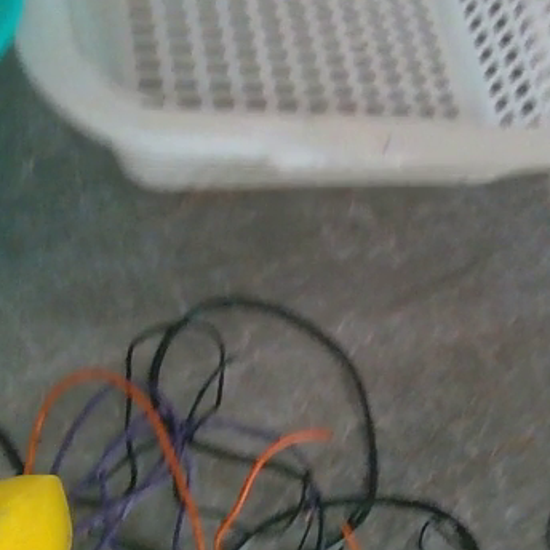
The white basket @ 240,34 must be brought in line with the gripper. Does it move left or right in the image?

right

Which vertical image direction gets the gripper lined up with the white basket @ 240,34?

up

